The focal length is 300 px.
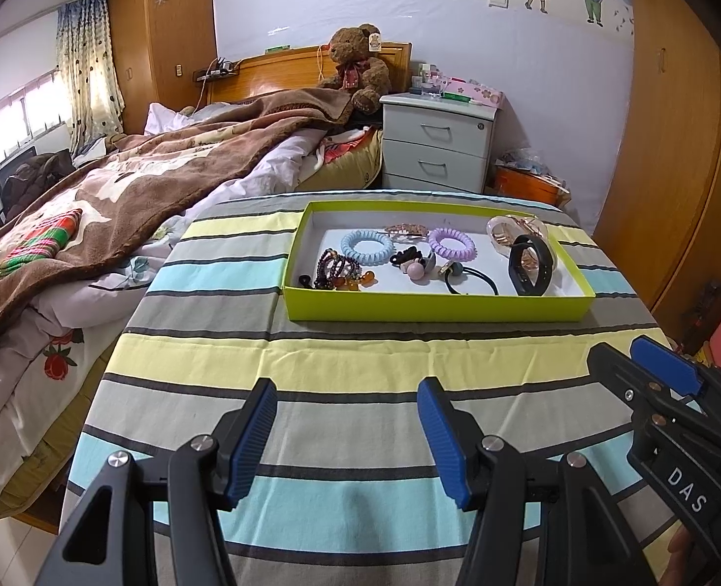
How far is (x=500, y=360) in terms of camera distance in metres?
0.21

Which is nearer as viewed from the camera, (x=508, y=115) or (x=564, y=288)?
(x=564, y=288)

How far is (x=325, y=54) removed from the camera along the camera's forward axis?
122.2 centimetres

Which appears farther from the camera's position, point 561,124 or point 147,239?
point 561,124

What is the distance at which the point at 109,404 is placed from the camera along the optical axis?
0.16 meters

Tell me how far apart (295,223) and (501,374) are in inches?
10.82

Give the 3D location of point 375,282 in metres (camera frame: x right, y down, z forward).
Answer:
(0.013, -0.009, 0.267)

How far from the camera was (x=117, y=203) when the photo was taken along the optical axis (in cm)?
56.3

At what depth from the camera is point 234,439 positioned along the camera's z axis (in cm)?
7.6

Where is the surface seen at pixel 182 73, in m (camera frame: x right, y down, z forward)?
(-1.166, -1.513, 1.376)

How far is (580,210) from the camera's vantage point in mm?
1168

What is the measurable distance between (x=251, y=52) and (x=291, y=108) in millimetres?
1057

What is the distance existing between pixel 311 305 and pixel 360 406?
8.3cm

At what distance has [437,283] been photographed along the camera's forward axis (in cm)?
26.8

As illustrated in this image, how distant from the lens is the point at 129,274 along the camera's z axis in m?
0.40

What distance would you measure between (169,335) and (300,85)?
1689mm

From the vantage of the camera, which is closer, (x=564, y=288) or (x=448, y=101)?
(x=564, y=288)

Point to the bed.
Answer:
[80,212]

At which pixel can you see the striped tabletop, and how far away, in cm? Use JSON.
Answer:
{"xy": [350, 351], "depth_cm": 21.6}
